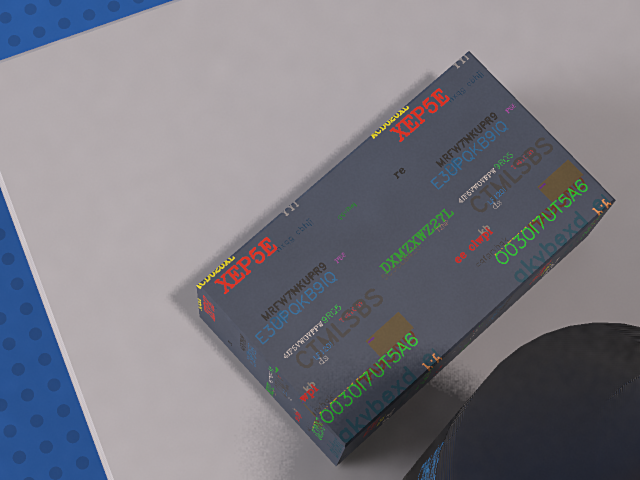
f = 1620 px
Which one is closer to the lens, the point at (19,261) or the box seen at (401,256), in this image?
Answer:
box seen at (401,256)
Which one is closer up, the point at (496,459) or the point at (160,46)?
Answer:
point at (496,459)
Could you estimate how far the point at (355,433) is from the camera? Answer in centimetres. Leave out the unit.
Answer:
52.3
